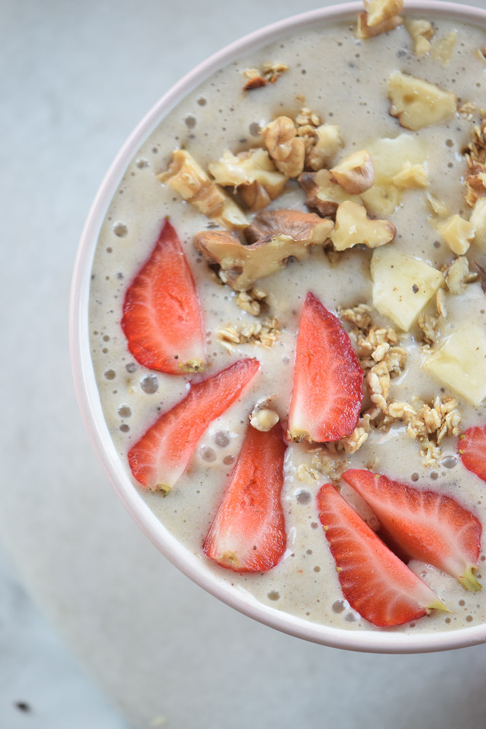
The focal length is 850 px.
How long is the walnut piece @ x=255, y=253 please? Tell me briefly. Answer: Around 2.8 cm, longest side.
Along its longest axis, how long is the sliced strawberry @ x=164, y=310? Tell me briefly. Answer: I make the sliced strawberry @ x=164, y=310 about 3.4 cm.
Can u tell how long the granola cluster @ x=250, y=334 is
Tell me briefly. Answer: Around 1.4 cm, longest side.
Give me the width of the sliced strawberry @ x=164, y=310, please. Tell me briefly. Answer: Looks like 1.7 cm.
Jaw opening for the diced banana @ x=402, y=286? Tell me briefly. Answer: I'd put it at 1.6 cm.
